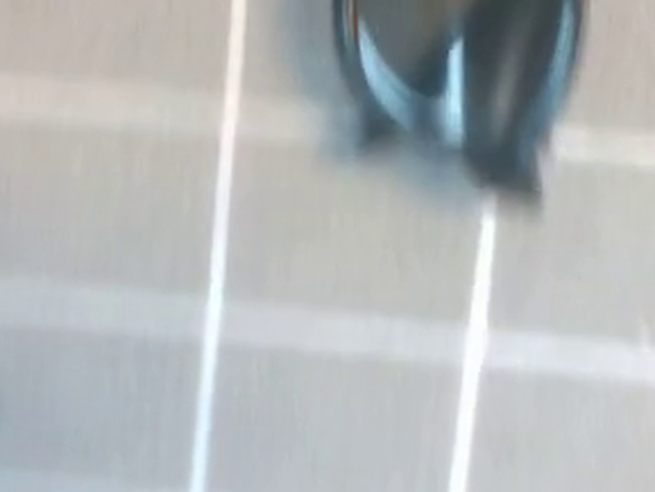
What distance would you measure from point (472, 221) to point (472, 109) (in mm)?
23

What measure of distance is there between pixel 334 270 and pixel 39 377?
2.37 inches

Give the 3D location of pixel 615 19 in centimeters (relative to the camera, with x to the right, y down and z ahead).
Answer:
(5.1, -4.0, 24.3)

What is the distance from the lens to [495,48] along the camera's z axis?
23.4 centimetres

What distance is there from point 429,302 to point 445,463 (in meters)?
0.030

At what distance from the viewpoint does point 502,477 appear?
0.829ft

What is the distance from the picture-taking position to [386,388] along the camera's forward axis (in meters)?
0.253

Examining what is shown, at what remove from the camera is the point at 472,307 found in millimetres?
250

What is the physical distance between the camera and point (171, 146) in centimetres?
25.3

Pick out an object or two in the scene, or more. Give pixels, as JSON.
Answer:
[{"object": "glasses", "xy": [531, 48]}]

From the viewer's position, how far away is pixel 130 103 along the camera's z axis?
25.3 centimetres

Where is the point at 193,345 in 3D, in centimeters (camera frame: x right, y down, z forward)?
(-2.5, 1.9, 25.6)

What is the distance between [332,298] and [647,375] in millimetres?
59

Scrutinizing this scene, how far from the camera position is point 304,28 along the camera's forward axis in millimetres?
248

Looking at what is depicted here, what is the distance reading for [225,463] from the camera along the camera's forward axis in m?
0.258
